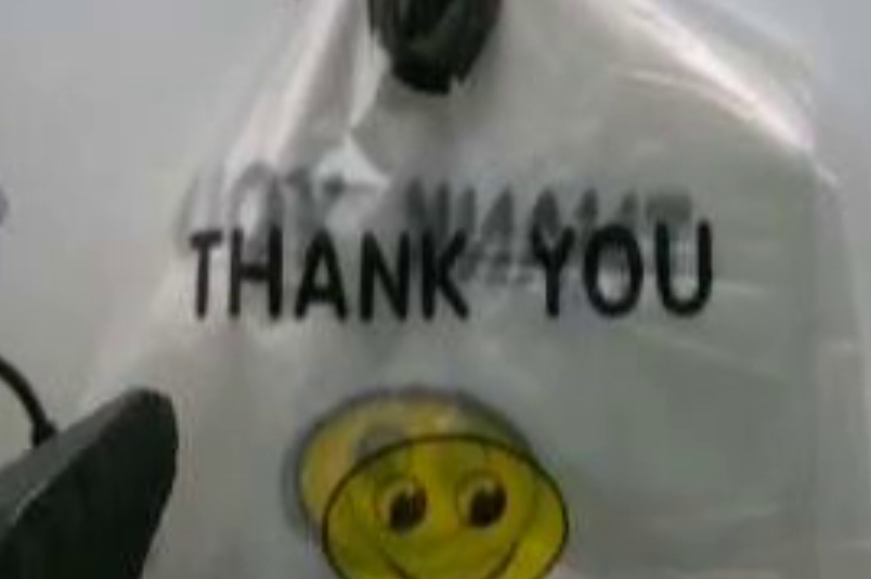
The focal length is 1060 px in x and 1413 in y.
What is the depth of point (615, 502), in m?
0.46
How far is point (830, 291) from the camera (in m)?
0.42
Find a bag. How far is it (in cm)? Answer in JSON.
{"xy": [498, 346], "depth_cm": 46.6}
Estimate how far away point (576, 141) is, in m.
0.45
